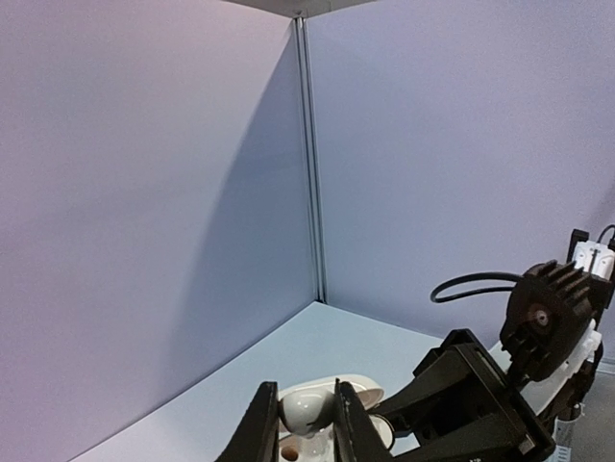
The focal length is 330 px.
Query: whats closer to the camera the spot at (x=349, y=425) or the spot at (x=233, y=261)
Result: The spot at (x=349, y=425) is closest.
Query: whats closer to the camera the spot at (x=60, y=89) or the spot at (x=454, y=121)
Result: The spot at (x=60, y=89) is closest.
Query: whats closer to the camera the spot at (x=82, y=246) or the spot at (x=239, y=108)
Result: The spot at (x=82, y=246) is closest.
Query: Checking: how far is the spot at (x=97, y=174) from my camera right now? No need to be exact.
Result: 522 mm from the camera.
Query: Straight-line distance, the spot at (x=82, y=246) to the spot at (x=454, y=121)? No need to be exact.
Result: The distance is about 863 mm.
